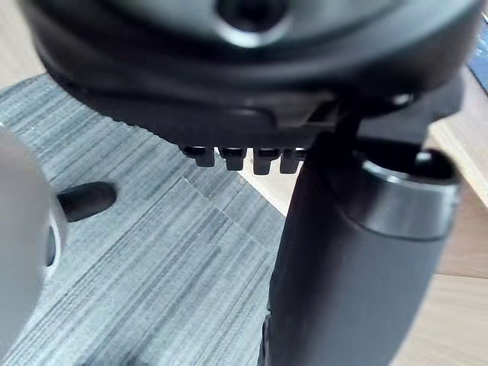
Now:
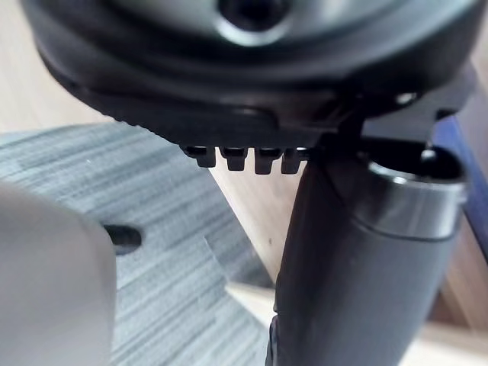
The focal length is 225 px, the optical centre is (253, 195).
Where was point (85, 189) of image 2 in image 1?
[39, 158]
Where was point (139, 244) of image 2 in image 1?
[116, 198]
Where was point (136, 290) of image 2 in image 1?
[132, 241]
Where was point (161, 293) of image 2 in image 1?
[157, 237]
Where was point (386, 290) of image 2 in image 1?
moved
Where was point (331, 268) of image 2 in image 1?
on the gripper
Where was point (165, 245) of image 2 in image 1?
[144, 193]
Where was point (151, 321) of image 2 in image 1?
[156, 263]
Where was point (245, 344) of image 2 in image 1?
[256, 262]
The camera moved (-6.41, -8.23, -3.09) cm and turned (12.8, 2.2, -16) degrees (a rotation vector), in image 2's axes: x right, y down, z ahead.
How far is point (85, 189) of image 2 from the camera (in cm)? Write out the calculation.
In image 1: (39, 158)
Lens distortion: small
With the camera's turn undone = (39, 158) rotated by (-12.8, -2.2, 16) degrees = (43, 149)
Disparity in x = 43 − 85 = -42 px
Pixels from centre = 43 − 253 = -210 px
Depth = (focal length × move right − pixels from centre × move ahead) / disparity = (225 × (-6.41) − (-210) × (-3.09)) / (-42) = (-1442.25 − 648.9) / (-42) = -2091.15 / (-42) = 49.8 cm
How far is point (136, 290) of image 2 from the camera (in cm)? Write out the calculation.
In image 1: (132, 241)
Lens distortion: small
With the camera's turn undone = (132, 241) rotated by (-12.8, -2.2, 16) degrees = (97, 257)
Disparity in x = 97 − 136 = -39 px
Pixels from centre = 97 − 253 = -156 px
Depth = (focal length × move right − pixels from centre × move ahead) / disparity = (225 × (-6.41) − (-156) × (-3.09)) / (-39) = (-1442.25 − 482.04) / (-39) = -1924.29 / (-39) = 49.3 cm
